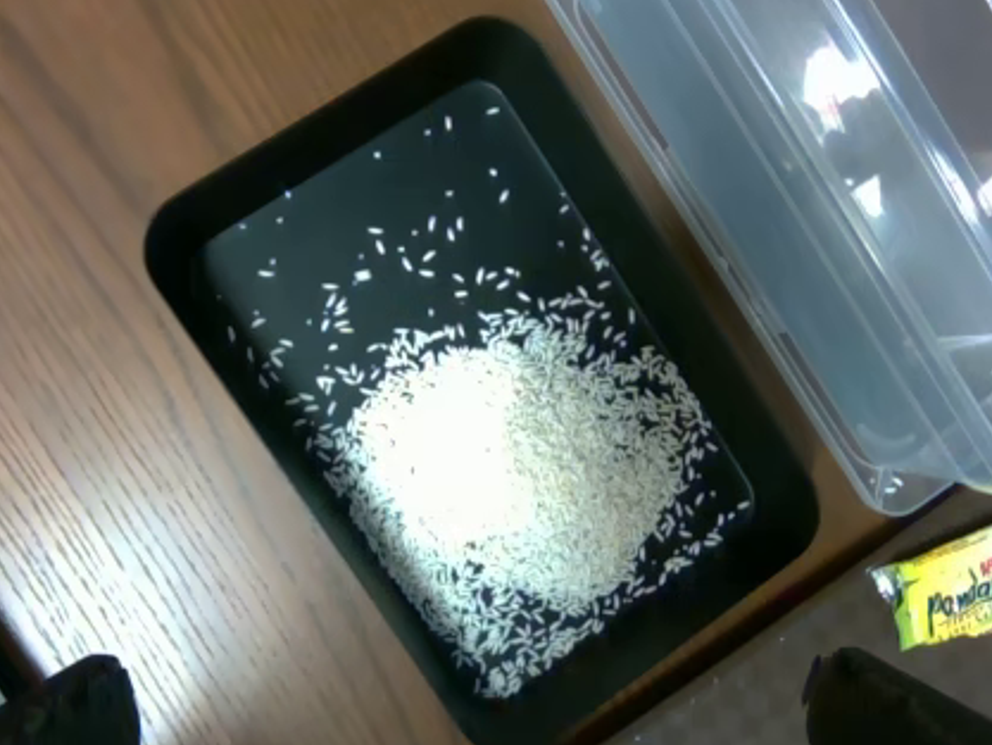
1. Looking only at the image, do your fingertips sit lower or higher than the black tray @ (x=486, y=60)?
The fingertips are lower in the image.
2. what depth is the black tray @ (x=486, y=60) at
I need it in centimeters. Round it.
35 centimetres.
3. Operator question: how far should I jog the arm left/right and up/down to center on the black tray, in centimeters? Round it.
1 centimetre right; 6 centimetres up.
